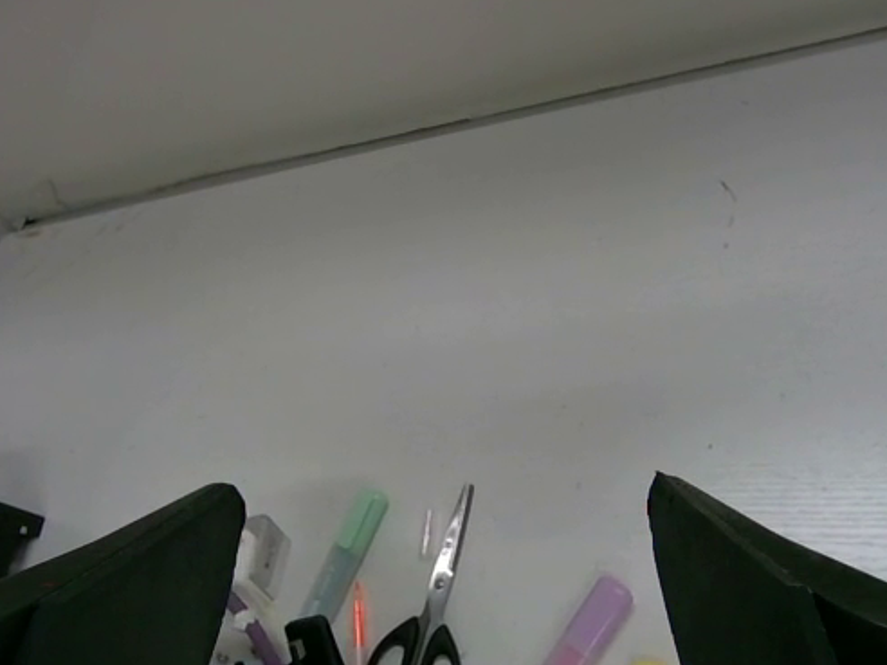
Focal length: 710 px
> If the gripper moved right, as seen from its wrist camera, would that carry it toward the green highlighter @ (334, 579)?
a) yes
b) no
b
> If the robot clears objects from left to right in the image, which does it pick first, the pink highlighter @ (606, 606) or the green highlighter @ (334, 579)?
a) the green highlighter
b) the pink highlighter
a
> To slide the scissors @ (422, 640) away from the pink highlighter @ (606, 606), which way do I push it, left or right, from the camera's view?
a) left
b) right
a
